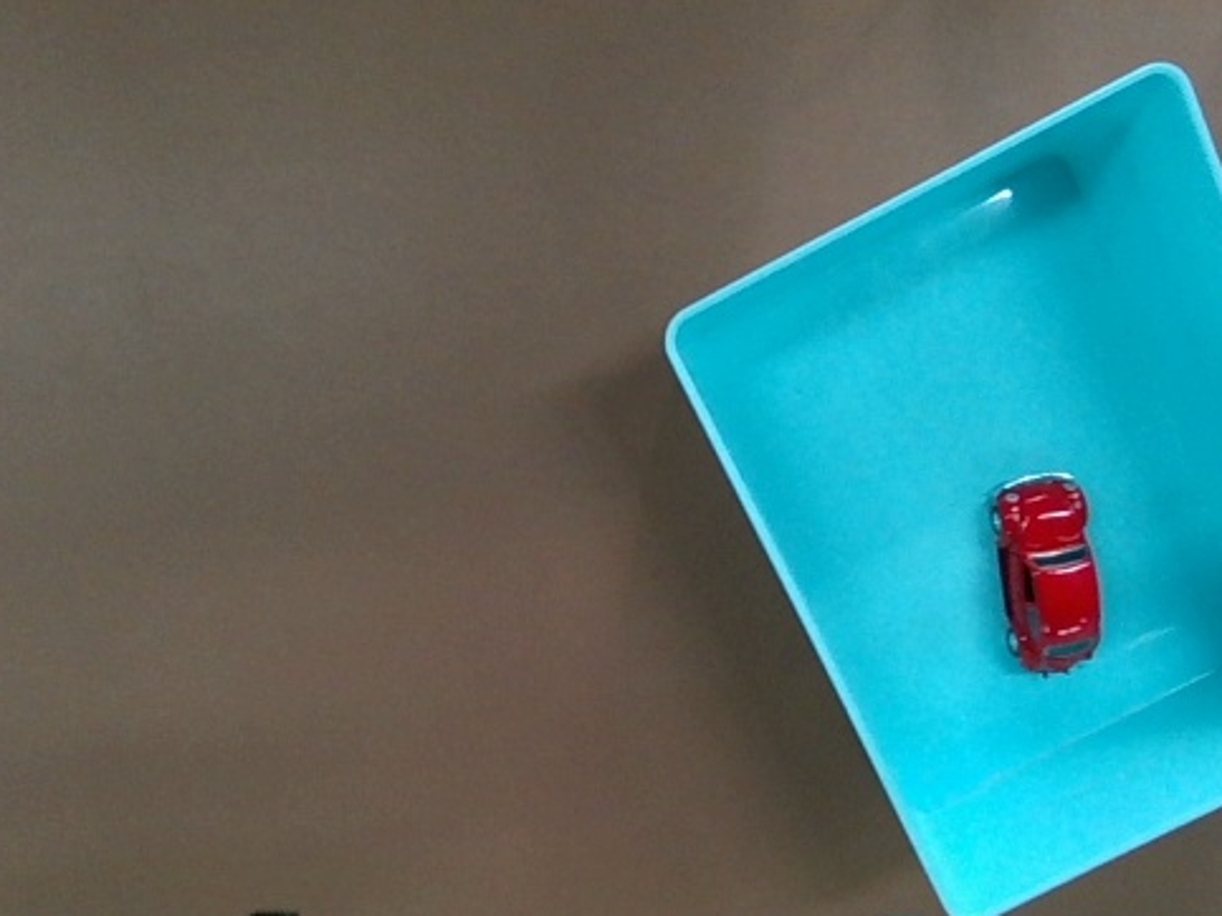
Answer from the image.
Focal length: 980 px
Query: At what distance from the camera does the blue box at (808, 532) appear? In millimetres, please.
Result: 530 mm.
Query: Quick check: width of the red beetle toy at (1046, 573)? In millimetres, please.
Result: 48 mm.
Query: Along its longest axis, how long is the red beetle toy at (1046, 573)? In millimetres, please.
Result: 105 mm.
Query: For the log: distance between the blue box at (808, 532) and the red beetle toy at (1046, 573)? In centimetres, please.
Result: 12.4 cm.
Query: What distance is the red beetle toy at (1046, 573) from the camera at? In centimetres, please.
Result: 50.3 cm.
